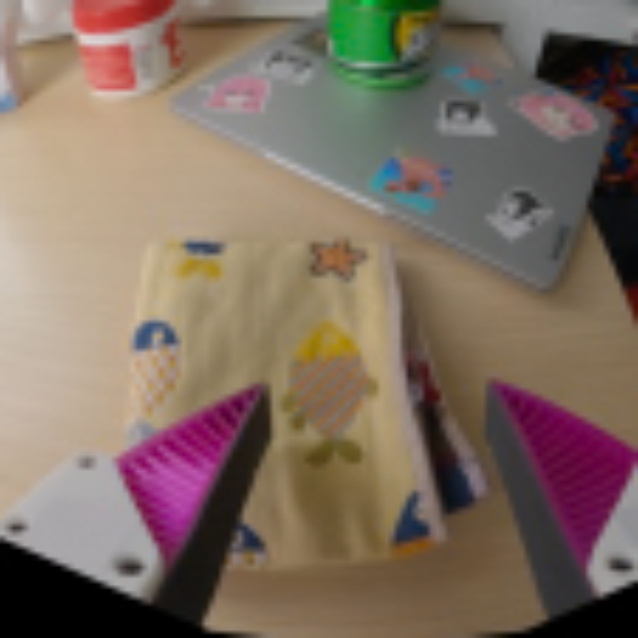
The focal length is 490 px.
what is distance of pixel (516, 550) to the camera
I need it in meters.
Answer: That's 0.195 meters.
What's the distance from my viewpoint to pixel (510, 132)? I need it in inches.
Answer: That's 12.7 inches.
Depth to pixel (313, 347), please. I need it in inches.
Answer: 9.3 inches.
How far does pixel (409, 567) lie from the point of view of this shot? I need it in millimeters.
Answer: 196 millimeters from the camera.
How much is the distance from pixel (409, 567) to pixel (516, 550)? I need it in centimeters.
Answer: Approximately 4.9 centimeters.
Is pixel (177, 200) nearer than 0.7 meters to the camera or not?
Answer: yes
